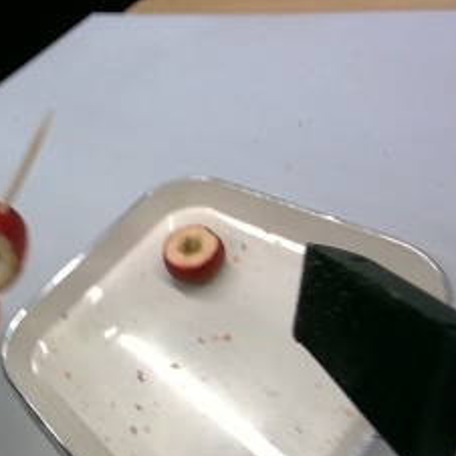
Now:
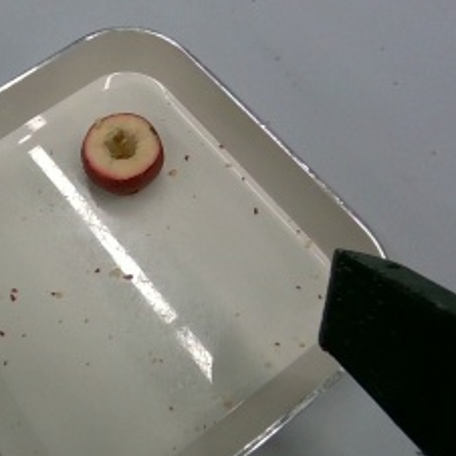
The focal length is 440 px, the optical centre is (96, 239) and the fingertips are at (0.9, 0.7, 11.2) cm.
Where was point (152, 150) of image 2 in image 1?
[213, 241]
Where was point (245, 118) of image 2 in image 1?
[276, 205]
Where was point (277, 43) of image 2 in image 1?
[284, 158]
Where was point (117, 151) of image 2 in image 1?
[188, 251]
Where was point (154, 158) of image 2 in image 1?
[216, 245]
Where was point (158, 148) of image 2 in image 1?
[217, 239]
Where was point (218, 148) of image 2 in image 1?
[266, 234]
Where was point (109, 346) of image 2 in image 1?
[228, 393]
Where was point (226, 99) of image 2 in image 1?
[257, 198]
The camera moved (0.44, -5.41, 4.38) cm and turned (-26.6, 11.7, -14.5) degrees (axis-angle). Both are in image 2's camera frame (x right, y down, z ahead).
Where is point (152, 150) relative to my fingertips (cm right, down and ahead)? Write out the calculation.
In image 1: (213, 241)
Lens distortion: small
Without the rotation = (213, 241) rotated by (26.6, -11.7, 14.5) degrees = (149, 48)
Parallax in y = 48 − 150 = -102 px
Pixels from centre = 48 − 239 = -191 px
Depth = (focal length × move down − pixels from centre × move ahead) ÷ parallax = (440 × (-5.41) − (-191) × 4.38) ÷ (-102) = (-2380.4 − (-836.58)) ÷ (-102) = -1543.82 ÷ (-102) = 15.1 cm
Right of the camera = (x − centre x) × depth ÷ focal length = (152 − 96) × 15.1 ÷ 440 = 1.9 cm
Down from the camera = (y − centre y) × depth ÷ focal length = (150 − 239) × 15.1 ÷ 440 = -3.1 cm
Offset = (right, down, depth) − fingertips = (1.9, -3.1, 15.1) − (0.9, 0.7, 11.2) = (1.0, -3.8, 3.9) cm
Between the fingers? no
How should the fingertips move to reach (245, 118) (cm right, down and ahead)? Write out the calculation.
In image 1: (276, 205)
Lens distortion: small
Without the rotation = (276, 205) rotated by (26.6, -11.7, 14.5) degrees = (223, 28)
Parallax in y = 28 − 118 = -90 px
Pixels from centre = 28 − 239 = -211 px
Depth = (focal length × move down − pixels from centre × move ahead) ÷ parallax = (440 × (-5.41) − (-211) × 4.38) ÷ (-90) = (-2380.4 − (-924.18)) ÷ (-90) = -1456.22 ÷ (-90) = 16.2 cm
Right of the camera = (x − centre x) × depth ÷ focal length = (245 − 96) × 16.2 ÷ 440 = 5.5 cm
Down from the camera = (y − centre y) × depth ÷ focal length = (118 − 239) × 16.2 ÷ 440 = -4.5 cm
Offset = (right, down, depth) − fingertips = (5.5, -4.5, 16.2) − (0.9, 0.7, 11.2) = (4.6, -5.2, 5.0) cm
Between the fingers? no
